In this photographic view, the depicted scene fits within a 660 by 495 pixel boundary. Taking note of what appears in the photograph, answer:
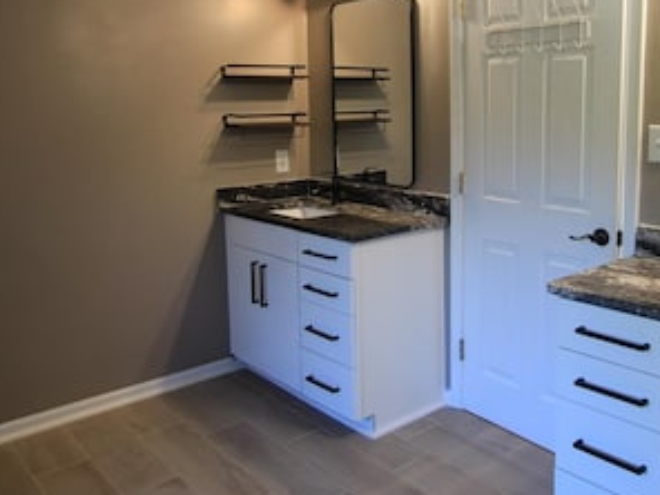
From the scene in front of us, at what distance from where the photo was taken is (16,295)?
309 centimetres

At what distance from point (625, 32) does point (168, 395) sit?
271 centimetres

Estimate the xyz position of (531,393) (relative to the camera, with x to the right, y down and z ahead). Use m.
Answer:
(0.87, 0.61, 2.79)

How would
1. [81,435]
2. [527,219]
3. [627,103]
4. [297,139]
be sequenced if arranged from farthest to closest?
[297,139] > [81,435] > [527,219] > [627,103]

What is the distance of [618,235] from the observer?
235cm

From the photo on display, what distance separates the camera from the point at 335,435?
9.79 feet

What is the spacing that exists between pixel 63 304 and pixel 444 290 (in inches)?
69.4

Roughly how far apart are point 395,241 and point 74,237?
1496 millimetres

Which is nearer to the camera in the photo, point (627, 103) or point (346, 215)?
point (627, 103)

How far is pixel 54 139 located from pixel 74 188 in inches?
9.4

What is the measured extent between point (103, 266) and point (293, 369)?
1.03 metres

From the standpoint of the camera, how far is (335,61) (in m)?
3.50

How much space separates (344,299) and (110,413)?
1.33 meters

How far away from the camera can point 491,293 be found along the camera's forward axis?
9.46 ft

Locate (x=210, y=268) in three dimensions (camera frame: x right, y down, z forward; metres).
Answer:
(-0.62, 0.10, 3.61)

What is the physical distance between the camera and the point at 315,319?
301 cm

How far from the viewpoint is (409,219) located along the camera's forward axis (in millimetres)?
3070

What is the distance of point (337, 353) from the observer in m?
2.91

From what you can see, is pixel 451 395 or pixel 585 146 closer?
pixel 585 146

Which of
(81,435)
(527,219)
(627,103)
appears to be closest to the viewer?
(627,103)

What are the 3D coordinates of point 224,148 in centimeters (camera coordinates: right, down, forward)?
(-55, -54, 353)

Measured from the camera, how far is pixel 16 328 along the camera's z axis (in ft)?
10.2
